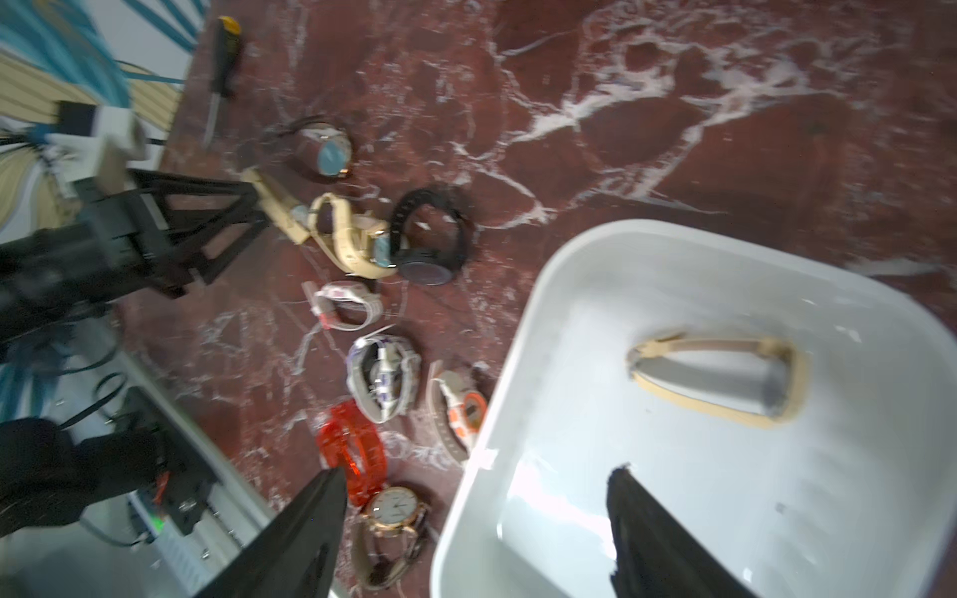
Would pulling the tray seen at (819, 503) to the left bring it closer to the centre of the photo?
yes
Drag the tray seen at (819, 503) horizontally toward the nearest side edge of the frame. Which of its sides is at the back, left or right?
left
